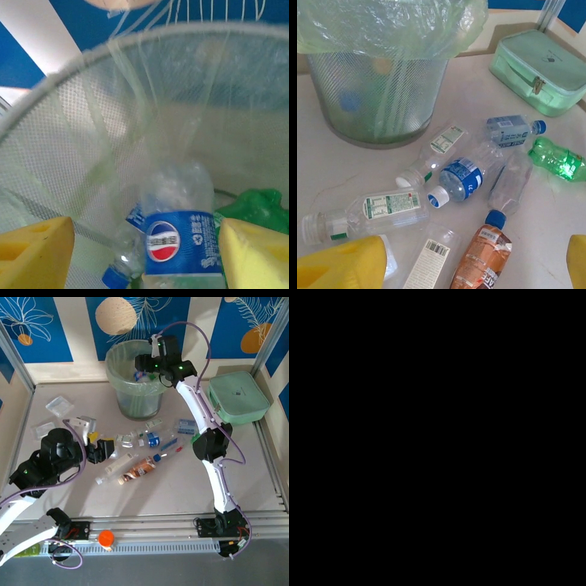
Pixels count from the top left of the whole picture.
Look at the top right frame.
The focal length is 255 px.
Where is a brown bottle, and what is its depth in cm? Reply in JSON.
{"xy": [478, 272], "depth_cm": 33.0}
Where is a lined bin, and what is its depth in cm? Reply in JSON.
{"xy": [375, 89], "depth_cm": 35.9}
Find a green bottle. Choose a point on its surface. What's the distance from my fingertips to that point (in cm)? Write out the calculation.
Where the fingertips would meet: pixel (476, 248), depth ≈ 9.4 cm
Green bottle: pixel (562, 161), depth ≈ 51.6 cm
Ahead = object depth - fingertip depth = 51.6 - 9.4 = 42.2 cm
Right of the fingertips ≈ 18.2 cm
Down from the fingertips ≈ -1.9 cm
Distance = √(ahead² + right² + down²) = √(42.2² + 18.2² + (-1.9)²) = 46.0 cm
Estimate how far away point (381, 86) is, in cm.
35.5
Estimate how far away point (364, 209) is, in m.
0.34
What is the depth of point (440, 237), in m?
0.34
